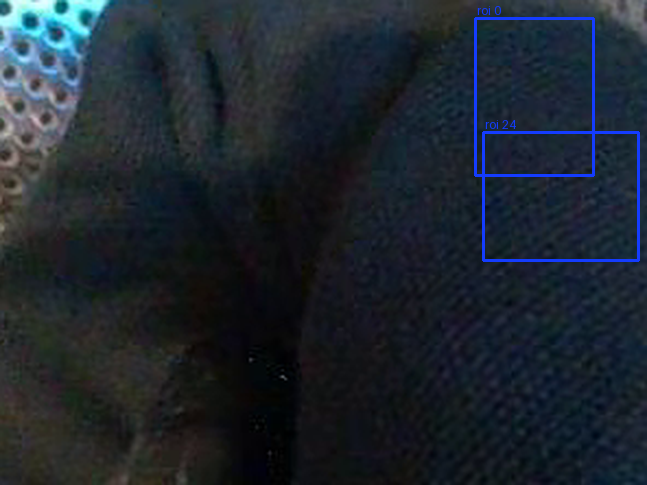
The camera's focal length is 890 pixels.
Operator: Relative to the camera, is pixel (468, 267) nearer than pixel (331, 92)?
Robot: Yep
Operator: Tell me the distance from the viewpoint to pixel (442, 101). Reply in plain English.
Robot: 6.7 cm from the camera.
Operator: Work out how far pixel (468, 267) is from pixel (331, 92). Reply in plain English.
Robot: It comes to 3.2 cm.
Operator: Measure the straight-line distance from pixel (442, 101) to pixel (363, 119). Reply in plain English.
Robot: Around 1.6 cm.
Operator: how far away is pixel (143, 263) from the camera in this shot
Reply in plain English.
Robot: 9.9 cm or so.
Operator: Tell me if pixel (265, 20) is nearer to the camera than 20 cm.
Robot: Yep
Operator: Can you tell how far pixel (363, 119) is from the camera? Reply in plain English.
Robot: Roughly 8.2 cm.
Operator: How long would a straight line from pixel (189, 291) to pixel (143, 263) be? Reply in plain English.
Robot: 0.6 cm
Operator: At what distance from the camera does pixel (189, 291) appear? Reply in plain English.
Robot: I'd say 9.7 cm.
